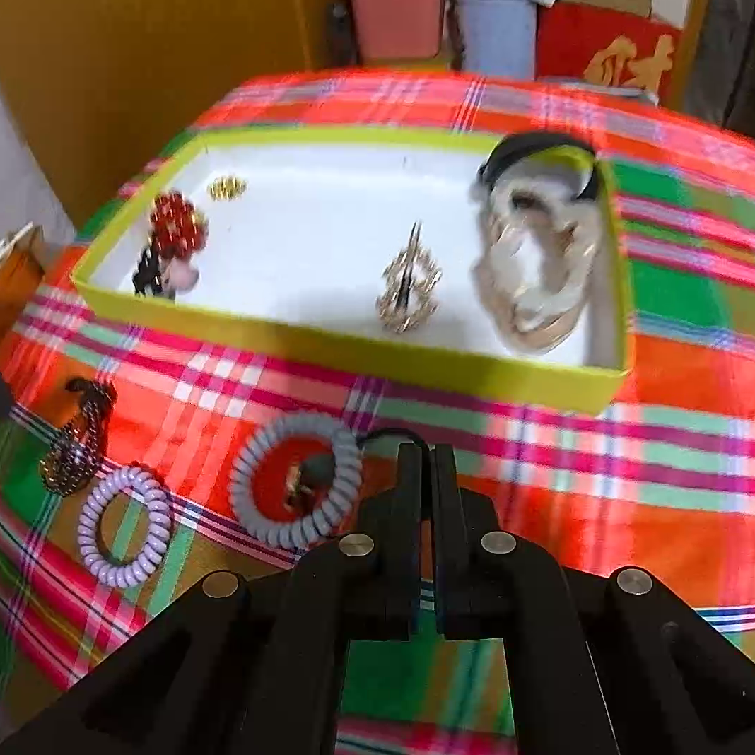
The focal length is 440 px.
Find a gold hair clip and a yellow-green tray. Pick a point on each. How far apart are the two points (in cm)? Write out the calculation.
Gold hair clip: at (410, 292), depth ≈ 20.5 cm
Yellow-green tray: at (352, 355), depth ≈ 16.9 cm
Gap in the image plane ≈ 3.7 cm
Depth gap = 20.5 - 16.9 = 3.6 cm
Straight-line distance = √(gap in the image plane² + depth gap²) = √(3.7² + 3.6²) = 5.2 cm
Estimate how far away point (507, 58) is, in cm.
84.3
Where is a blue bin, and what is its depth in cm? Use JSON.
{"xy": [494, 34], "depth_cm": 78.9}
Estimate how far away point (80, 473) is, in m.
0.153
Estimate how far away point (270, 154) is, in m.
0.267
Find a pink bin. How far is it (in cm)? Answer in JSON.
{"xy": [398, 16], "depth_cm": 72.6}
